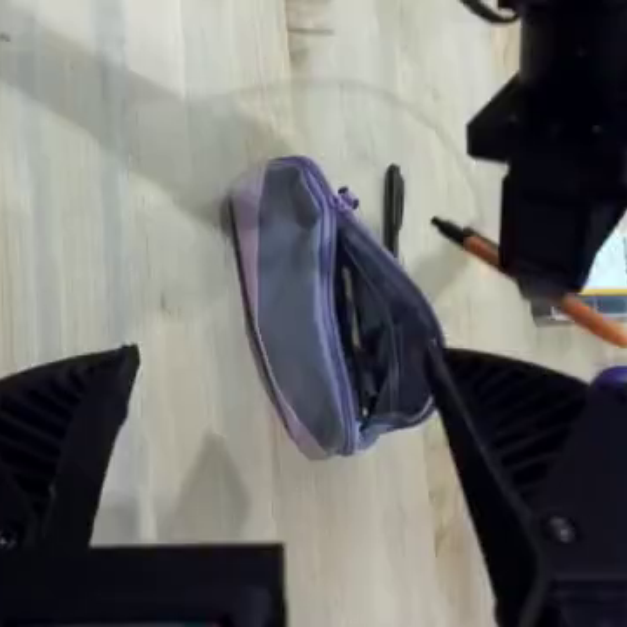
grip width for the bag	4.7 inches
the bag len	8.6 inches
